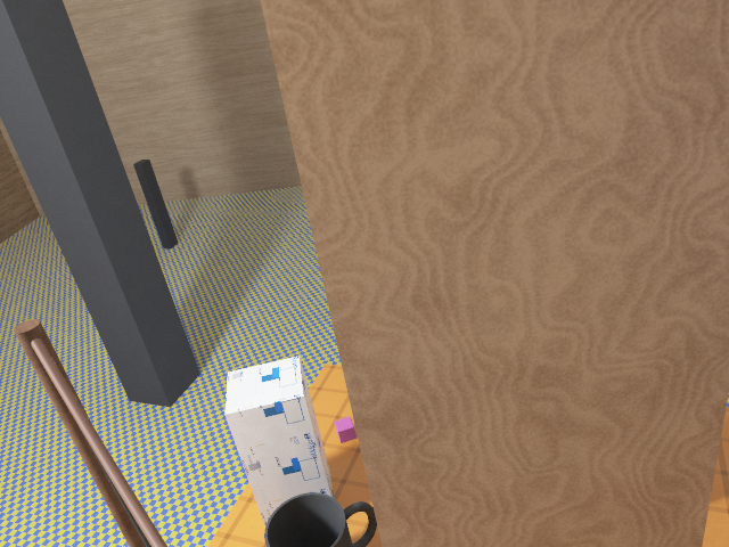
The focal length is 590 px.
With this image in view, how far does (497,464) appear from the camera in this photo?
1.143 ft

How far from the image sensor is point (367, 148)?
10.13 inches

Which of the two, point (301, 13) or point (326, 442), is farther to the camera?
point (326, 442)

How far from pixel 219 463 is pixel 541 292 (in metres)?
1.711

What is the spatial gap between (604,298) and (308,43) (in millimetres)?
185

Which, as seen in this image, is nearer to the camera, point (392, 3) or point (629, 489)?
point (392, 3)

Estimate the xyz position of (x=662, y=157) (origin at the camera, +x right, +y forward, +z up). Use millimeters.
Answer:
(131, 259, 51)

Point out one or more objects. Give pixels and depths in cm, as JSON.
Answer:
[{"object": "box", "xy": [277, 433], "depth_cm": 63.9}, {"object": "cube", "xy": [345, 430], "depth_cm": 81.3}, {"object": "mug", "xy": [316, 523], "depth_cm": 65.1}]

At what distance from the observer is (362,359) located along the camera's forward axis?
312mm

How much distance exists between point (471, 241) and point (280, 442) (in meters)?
0.442

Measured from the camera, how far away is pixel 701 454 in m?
0.344

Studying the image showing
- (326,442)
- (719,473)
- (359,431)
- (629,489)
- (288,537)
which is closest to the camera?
(359,431)

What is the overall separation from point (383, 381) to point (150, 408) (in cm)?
199.1

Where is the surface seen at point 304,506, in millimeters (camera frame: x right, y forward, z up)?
(-65, 637, -252)

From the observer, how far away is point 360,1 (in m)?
0.229

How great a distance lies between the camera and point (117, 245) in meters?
1.833

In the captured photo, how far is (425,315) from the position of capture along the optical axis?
0.299 meters

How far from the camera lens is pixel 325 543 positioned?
666mm
